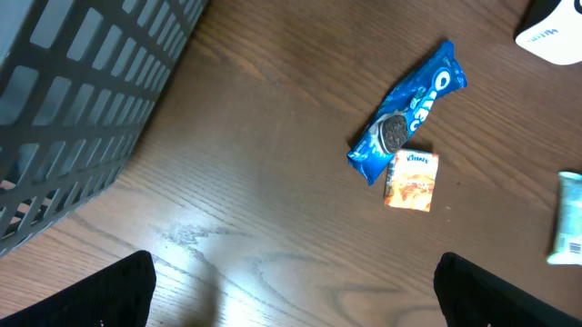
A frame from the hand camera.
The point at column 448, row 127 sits 15 inches from the camera.
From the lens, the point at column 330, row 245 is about 15 inches away.
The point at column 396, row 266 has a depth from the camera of 16 inches.
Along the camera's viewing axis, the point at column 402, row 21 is 15 inches out.
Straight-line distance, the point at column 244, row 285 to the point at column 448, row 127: 13 inches.
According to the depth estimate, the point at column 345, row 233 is 15 inches from the camera.
